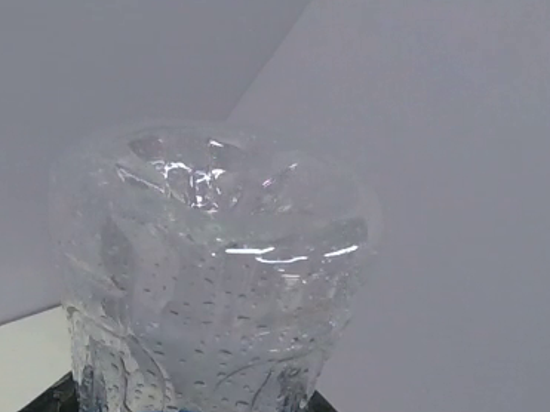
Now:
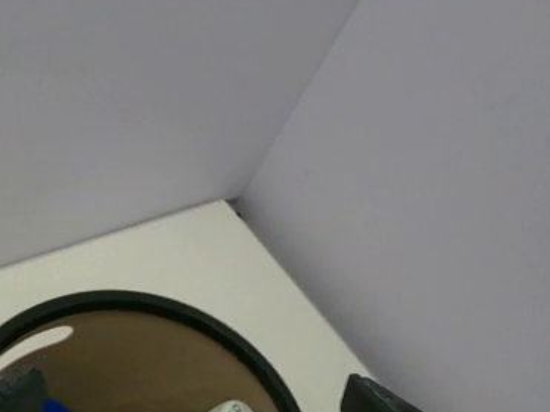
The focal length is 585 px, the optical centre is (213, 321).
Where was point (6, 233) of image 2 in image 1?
out of view
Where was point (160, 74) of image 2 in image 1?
[41, 178]
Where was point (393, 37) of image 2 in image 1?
[256, 156]
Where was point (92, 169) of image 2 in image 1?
out of view
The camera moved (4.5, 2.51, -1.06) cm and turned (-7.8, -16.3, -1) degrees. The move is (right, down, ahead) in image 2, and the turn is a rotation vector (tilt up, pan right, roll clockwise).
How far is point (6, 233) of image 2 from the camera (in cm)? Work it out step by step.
Same point in image 1: out of view, so can't triangulate
Depth ≈ 57.2 cm
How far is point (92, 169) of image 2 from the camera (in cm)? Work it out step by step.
Same point in image 1: out of view, so can't triangulate
Depth ≈ 57.7 cm
